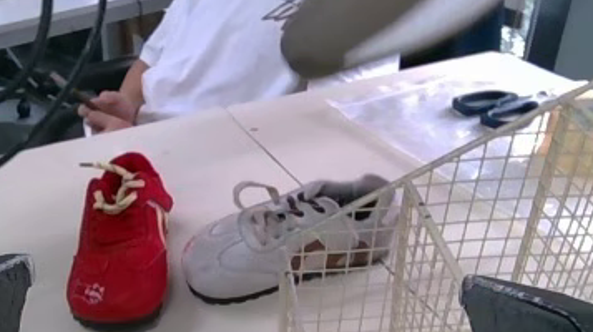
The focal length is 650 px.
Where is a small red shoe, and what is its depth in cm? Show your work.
Location: (118, 276)
Endpoints: (80, 239), (164, 245)
Apparent size = sqrt((164 - 80)^2 + (245 - 239)^2) = 84 px
True size: about 6.1 cm
Distance from the camera = focal length * true size / apparent size = 650 * 6.1 / 84 = 47.2 cm
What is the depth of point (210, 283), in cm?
45.2
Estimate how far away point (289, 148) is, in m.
0.646
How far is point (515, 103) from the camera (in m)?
0.646
